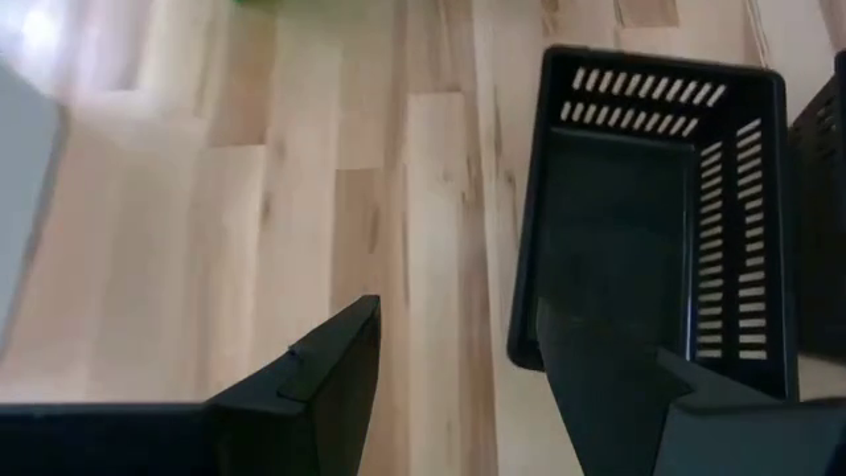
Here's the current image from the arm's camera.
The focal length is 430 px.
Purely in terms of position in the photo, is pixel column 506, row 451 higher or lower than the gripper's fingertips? lower
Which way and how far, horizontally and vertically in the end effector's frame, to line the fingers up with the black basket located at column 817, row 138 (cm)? 18.8 right, 3.1 up
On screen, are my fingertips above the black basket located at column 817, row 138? no
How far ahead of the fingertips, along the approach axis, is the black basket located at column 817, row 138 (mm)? 125
